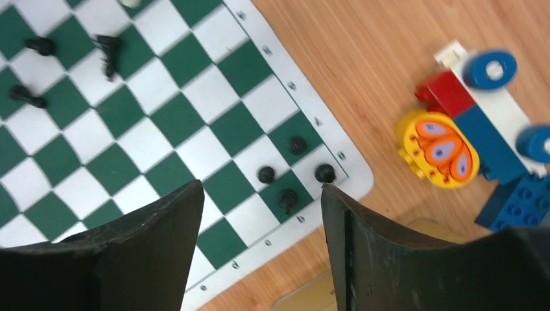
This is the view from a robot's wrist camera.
Sideways adjustment for the black pawn near column 41, row 45, in mm? A rough figure will do. Positive means left.

190

How far away from the fingertips is the yellow block near column 438, row 152, in mm? A rough figure will do.

147

Under 67 mm from my fingertips to the board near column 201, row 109? Return a boolean.

False

Robot self-check: advance 60 mm in gripper direction; still short of the black pawn near column 41, row 45? Return a boolean.

True

